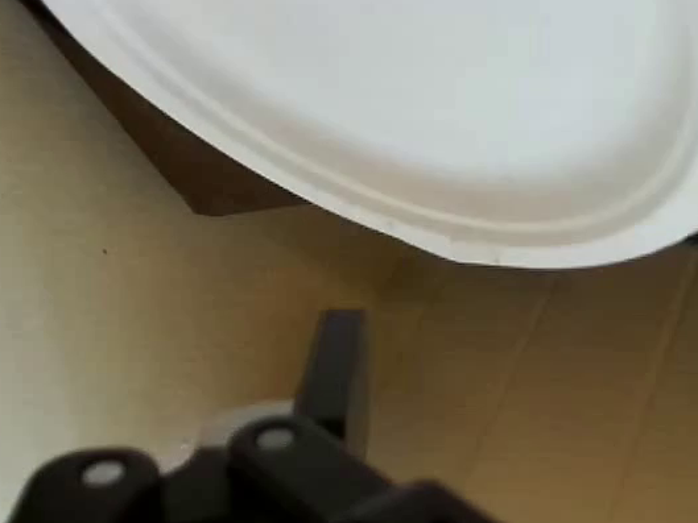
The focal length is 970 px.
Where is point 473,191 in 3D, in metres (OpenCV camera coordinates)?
(0.042, -0.023, 0.321)

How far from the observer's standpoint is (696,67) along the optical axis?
20.7cm

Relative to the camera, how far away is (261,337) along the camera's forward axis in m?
0.55

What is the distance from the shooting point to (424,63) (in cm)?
29.4

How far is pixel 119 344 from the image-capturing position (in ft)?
1.57

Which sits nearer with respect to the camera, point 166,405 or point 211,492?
point 211,492

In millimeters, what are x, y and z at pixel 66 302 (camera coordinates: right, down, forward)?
(-127, 18, 458)

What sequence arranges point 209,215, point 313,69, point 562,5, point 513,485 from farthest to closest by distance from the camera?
1. point 209,215
2. point 513,485
3. point 313,69
4. point 562,5

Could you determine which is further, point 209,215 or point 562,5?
point 209,215

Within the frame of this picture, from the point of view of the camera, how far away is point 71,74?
47.3 centimetres

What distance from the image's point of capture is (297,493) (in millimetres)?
107

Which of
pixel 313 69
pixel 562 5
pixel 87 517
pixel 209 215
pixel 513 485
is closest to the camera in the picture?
pixel 87 517

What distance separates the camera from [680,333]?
43.0 centimetres

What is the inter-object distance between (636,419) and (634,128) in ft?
0.65

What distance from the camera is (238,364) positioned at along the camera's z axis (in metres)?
0.53

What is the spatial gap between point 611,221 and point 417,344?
0.896ft

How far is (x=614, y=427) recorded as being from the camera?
421 mm

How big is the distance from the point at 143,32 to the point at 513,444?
24.9cm

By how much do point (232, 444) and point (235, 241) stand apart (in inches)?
16.79

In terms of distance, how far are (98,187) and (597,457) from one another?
0.868 feet

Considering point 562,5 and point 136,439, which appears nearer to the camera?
point 562,5

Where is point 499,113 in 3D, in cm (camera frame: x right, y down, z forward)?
(4.6, -4.5, 29.3)

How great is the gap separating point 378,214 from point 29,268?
186mm
